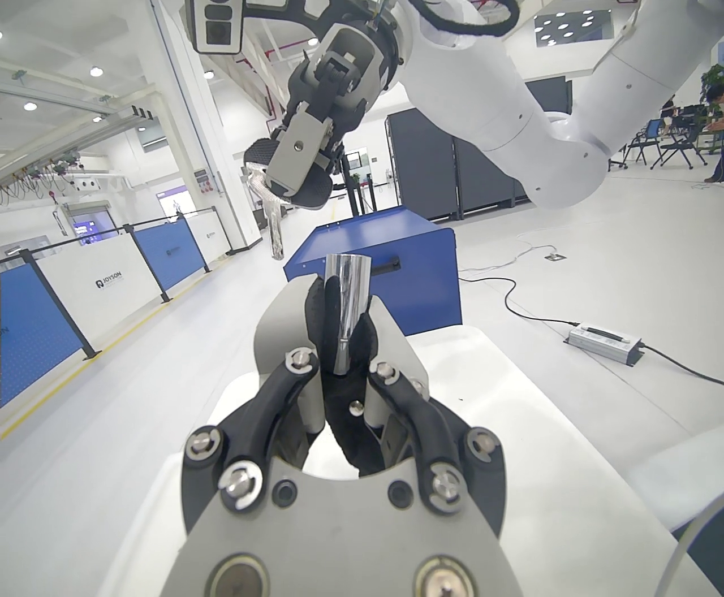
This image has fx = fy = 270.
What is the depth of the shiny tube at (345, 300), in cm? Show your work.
Physical span ≈ 5.0 cm
Edges: (340, 374), (349, 254)
Span in the image = √((349 - 340)² + (374 - 254)²) = 120 px
Distance from the camera = focal length · physical span / span in the image = 270 · 5.0 / 120 = 11.2 cm
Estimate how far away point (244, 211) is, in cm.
605.9
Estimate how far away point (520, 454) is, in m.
0.331
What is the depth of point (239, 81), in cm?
560.1
